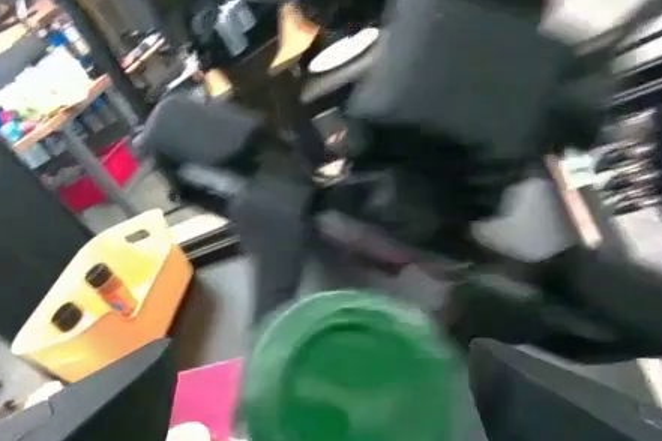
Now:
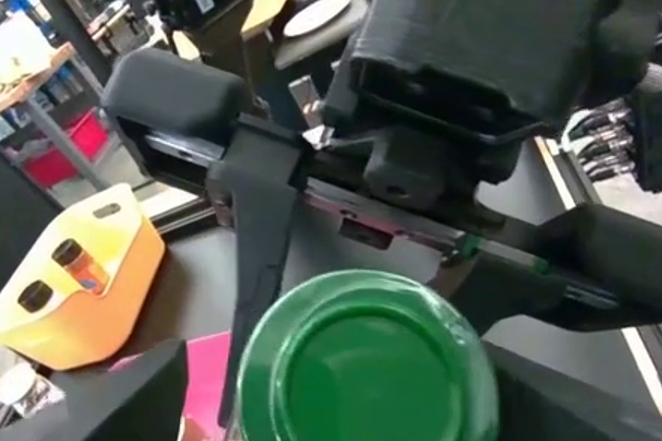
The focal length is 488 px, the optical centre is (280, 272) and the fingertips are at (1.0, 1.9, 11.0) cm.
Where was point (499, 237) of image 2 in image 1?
[498, 271]
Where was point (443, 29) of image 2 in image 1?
[433, 88]
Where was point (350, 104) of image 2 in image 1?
[359, 146]
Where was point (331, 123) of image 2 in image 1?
[350, 157]
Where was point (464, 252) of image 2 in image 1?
[462, 284]
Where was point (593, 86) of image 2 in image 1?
[563, 137]
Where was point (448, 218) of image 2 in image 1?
[446, 252]
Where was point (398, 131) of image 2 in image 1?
[397, 173]
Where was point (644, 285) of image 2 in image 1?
[631, 322]
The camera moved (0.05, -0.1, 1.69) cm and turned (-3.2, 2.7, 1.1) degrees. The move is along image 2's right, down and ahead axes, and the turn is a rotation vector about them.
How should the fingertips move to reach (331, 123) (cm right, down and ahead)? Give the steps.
In image 1: (350, 157)
Lens distortion: small
Corrected for the turn = (350, 157) rotated by (3.2, -2.7, -1.1) degrees = (325, 127)
Parallax in x = 325 - 331 = -6 px, too small to triangulate
Depth by eye ≈ 15.2 cm
Right of the camera = (x - centre x) × depth / focal length = (331 - 280) × 15.2 / 488 = 1.6 cm
Down from the camera = (y - centre y) × depth / focal length = (123 - 272) × 15.2 / 488 = -4.6 cm
Offset = (right, down, depth) - fingertips = (1.6, -4.6, 15.2) - (1.0, 1.9, 11.0) = (0.6, -6.5, 4.2) cm
If I closed now, would that point be between the fingertips? no
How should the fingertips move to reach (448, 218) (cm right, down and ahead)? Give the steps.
In image 1: (446, 252)
Lens distortion: small, but the shift is too small to rely on once the turn is undone
Depth by eye ≈ 16.0 cm
Right of the camera = (x - centre x) × depth / focal length = (448 - 280) × 16.0 / 488 = 5.5 cm
Down from the camera = (y - centre y) × depth / focal length = (218 - 272) × 16.0 / 488 = -1.8 cm
Offset = (right, down, depth) - fingertips = (5.5, -1.8, 16.0) - (1.0, 1.9, 11.0) = (4.5, -3.7, 5.0) cm
If I closed now, would that point be between the fingertips? no
